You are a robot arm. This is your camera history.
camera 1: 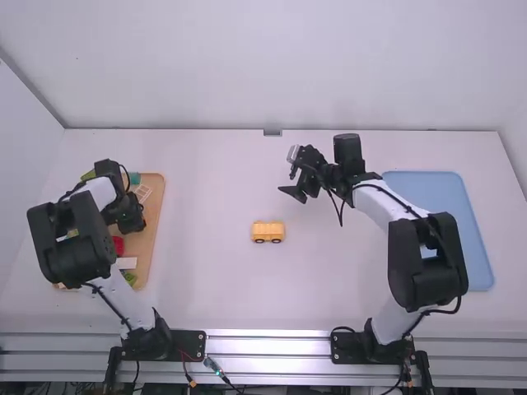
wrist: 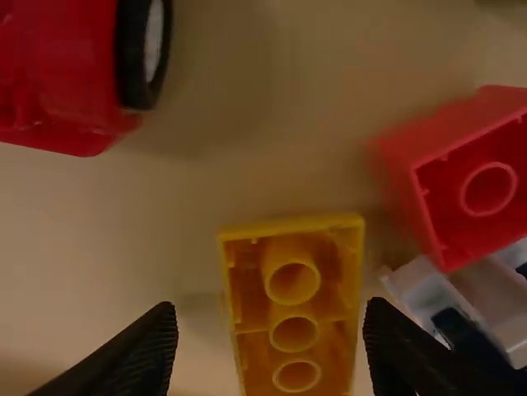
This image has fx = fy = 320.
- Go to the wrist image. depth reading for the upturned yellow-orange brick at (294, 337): 8 cm
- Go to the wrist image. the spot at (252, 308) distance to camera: 8 cm
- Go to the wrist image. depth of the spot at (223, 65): 8 cm
